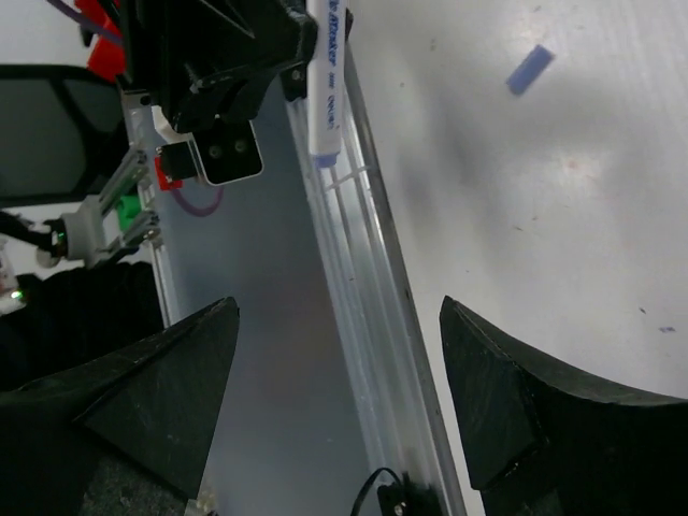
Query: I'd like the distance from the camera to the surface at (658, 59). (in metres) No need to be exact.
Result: 0.24
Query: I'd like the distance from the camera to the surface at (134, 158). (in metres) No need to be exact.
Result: 0.77
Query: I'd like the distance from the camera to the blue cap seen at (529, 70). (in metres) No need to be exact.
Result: 0.29
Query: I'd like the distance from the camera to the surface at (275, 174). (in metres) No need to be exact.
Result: 0.51
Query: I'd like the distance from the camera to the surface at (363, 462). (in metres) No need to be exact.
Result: 0.45
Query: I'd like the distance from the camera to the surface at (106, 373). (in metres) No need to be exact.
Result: 0.08
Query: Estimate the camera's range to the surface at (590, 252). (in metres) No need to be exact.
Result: 0.27
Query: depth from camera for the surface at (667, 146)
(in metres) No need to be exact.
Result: 0.24
